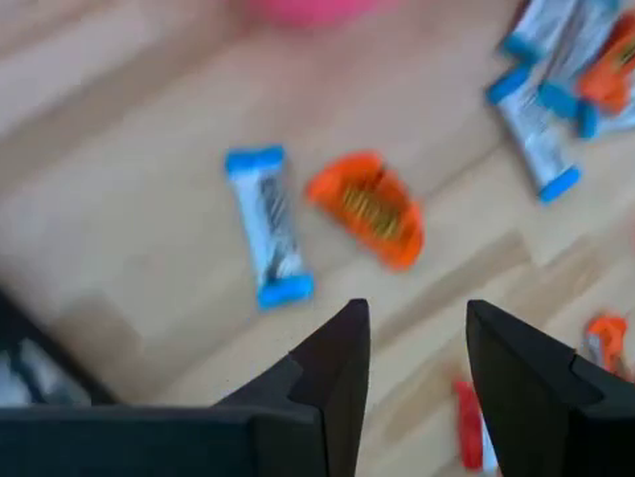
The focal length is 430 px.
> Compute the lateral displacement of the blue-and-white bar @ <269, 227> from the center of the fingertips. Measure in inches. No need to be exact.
Left by 3in.
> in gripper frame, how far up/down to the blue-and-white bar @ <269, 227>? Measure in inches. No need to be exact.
Down by 1in.
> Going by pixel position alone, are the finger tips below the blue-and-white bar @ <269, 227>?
Yes.
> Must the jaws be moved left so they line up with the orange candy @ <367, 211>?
Yes.
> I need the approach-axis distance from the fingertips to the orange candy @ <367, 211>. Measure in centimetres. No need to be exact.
16cm.
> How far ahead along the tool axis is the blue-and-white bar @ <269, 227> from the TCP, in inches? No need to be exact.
6in.
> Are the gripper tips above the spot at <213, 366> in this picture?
Yes.
